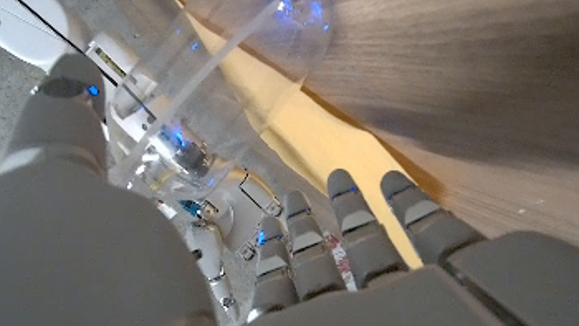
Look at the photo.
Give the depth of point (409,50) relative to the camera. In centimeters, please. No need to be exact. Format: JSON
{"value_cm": 16}

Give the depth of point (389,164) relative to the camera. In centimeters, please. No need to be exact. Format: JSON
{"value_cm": 26}

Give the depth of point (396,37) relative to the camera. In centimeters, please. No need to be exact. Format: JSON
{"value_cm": 16}

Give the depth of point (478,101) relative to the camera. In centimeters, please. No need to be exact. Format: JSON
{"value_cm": 15}

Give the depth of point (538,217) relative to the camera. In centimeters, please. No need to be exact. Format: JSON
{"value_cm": 18}

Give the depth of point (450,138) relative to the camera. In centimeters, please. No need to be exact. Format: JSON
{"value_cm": 18}

